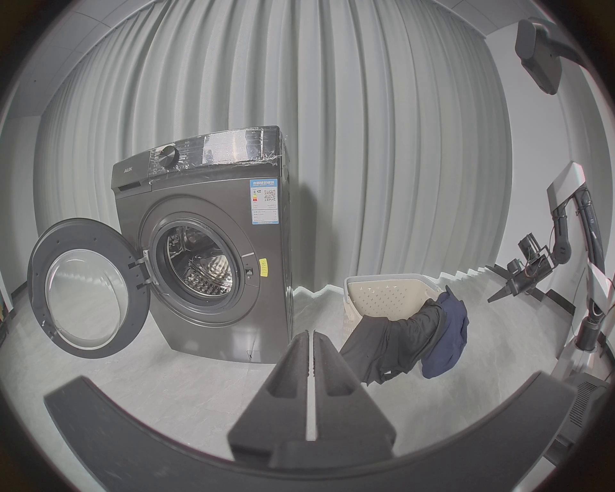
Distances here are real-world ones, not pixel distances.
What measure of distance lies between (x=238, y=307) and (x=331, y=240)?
2.455 ft

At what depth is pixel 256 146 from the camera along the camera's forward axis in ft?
1.122

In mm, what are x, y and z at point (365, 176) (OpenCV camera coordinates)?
(344, -410, 910)

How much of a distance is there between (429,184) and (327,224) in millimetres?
774

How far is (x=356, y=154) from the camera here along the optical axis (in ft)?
2.798

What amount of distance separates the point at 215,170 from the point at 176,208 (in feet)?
0.556

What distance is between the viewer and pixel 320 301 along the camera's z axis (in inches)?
41.95

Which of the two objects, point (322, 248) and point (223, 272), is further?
point (322, 248)

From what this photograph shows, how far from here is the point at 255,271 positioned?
0.458 meters

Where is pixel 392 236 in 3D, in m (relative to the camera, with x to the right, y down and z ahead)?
(0.590, -0.064, 1.076)

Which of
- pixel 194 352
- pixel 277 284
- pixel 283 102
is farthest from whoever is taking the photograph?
pixel 283 102

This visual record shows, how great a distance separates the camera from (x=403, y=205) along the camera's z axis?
0.985m

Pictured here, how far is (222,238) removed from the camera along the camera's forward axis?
1.404ft

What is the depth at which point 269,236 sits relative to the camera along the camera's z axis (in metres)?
0.422

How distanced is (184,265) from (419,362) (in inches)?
47.01

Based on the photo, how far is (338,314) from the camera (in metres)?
0.944

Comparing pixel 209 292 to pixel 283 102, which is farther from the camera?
pixel 283 102

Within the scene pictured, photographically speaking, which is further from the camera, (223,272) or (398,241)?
(398,241)

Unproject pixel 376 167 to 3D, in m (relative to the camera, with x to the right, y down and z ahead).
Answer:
(0.419, -0.474, 0.906)

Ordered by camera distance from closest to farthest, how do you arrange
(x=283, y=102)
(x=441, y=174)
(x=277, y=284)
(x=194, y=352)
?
(x=277, y=284)
(x=194, y=352)
(x=283, y=102)
(x=441, y=174)

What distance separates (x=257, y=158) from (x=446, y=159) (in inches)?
52.68

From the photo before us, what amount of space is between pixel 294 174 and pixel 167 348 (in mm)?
1168

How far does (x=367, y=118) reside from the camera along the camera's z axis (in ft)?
2.603
